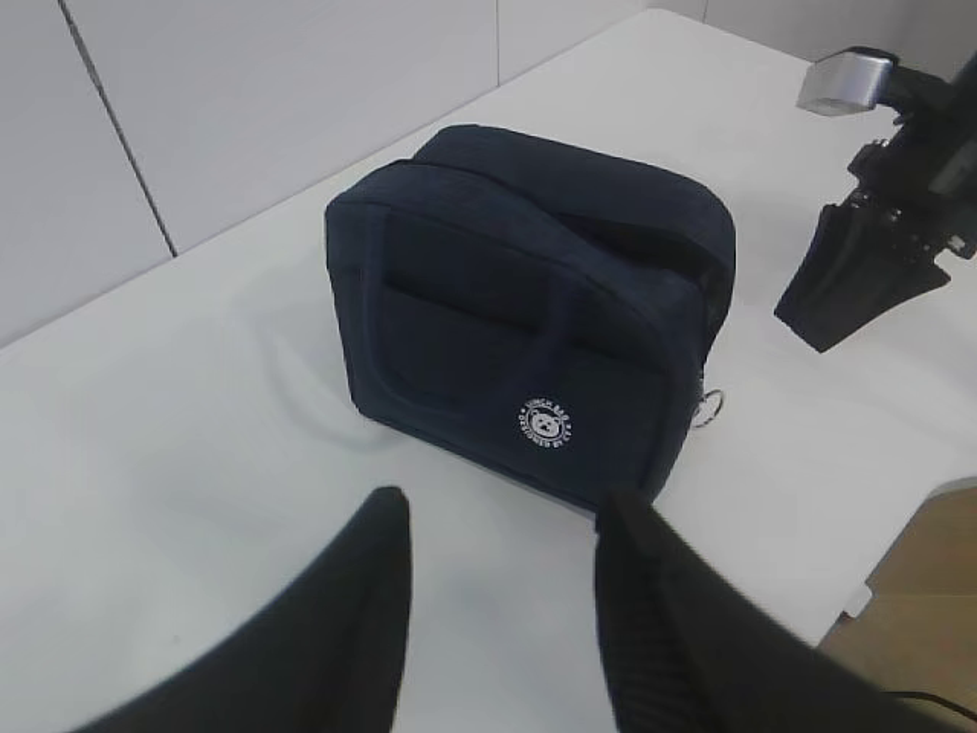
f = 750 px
how far do the fingers have to go forward to get to the bag at (521, 304)
[A] 10.1 inches [B] 17.4 inches [C] 30.1 inches [D] 52.1 inches
A
To center the gripper on the bag at (521, 304), go left or right?
[A] left [B] right
B
